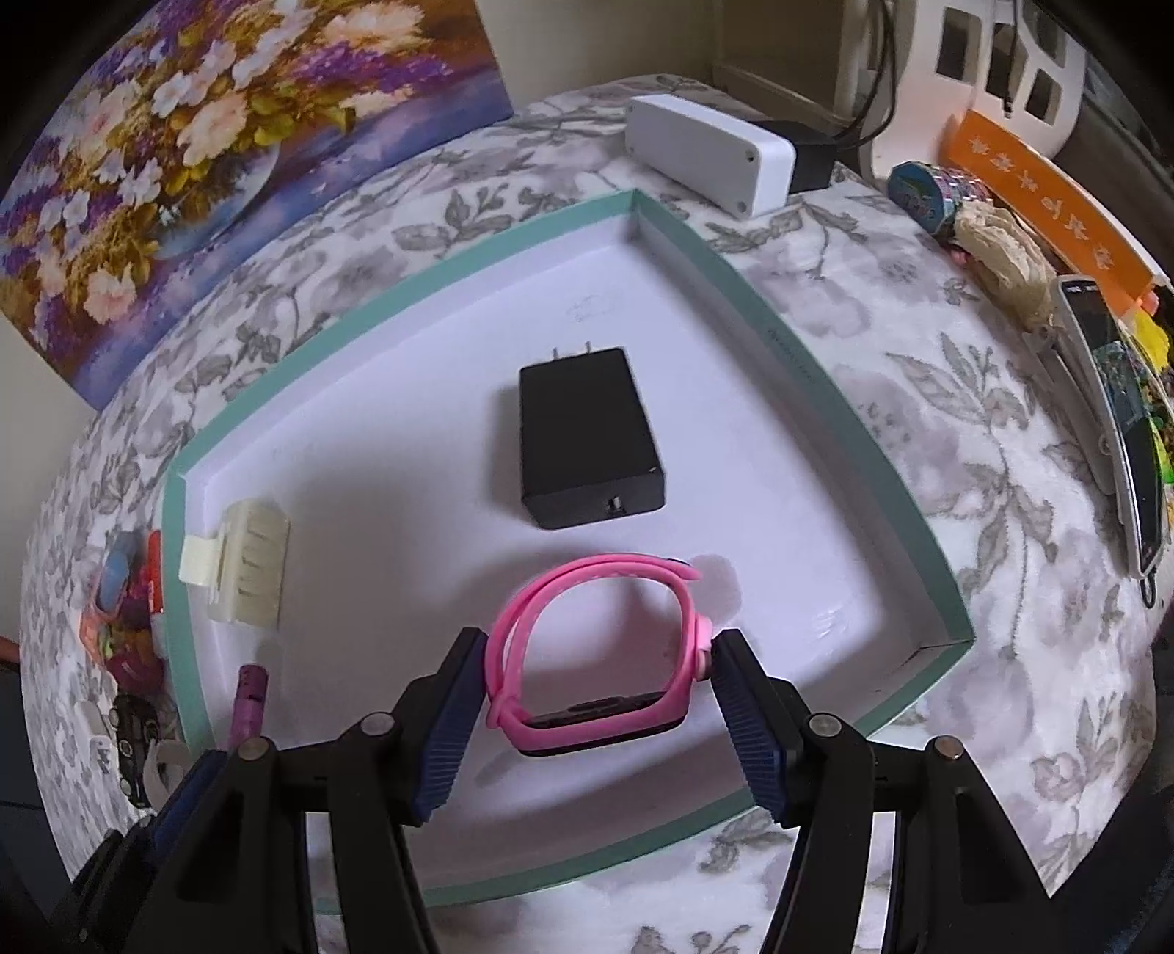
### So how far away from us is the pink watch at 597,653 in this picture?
The pink watch at 597,653 sits about 0.140 meters away.

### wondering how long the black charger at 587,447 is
0.056 meters.

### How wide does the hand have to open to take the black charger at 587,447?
That'd be about 0.039 meters.

